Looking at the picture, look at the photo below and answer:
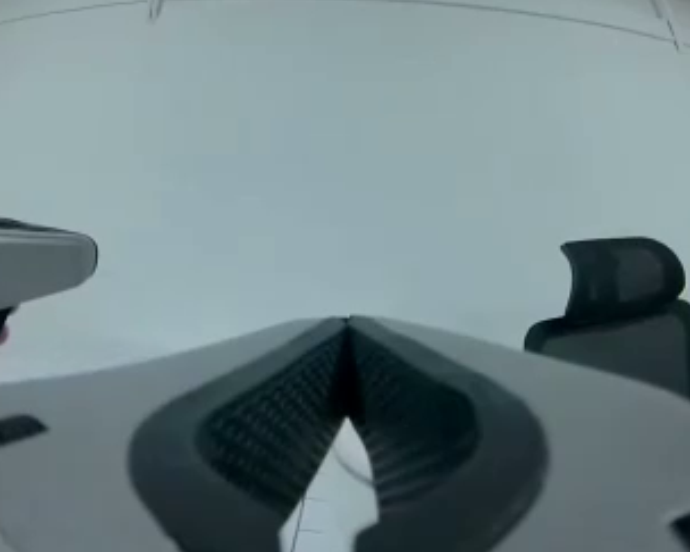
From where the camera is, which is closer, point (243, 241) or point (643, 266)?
point (643, 266)

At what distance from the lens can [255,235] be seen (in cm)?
103.9

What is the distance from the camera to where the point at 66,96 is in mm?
1011

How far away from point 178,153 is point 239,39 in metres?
0.478

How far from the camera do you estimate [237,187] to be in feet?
3.382

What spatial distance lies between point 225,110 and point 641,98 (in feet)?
5.404

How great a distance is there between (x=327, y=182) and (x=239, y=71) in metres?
0.519

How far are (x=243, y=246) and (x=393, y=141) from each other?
0.575 m

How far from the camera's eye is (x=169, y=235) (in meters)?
1.041

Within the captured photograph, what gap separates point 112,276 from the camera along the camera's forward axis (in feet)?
3.451

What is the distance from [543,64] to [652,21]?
80.6 cm

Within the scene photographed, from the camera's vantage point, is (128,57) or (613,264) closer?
(613,264)

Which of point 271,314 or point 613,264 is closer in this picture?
point 613,264

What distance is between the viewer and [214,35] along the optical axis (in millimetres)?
997

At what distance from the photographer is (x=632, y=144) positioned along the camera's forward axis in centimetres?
101.6

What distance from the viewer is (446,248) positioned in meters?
1.039

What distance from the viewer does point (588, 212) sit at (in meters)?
1.032

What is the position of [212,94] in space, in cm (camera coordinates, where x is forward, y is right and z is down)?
(101.1, -47.0, -59.5)

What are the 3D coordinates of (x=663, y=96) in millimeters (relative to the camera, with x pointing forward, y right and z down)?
(1000, 1388, -631)

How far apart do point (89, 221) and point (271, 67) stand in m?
0.846

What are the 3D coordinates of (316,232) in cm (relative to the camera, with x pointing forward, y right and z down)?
(103.7, -8.6, -12.7)
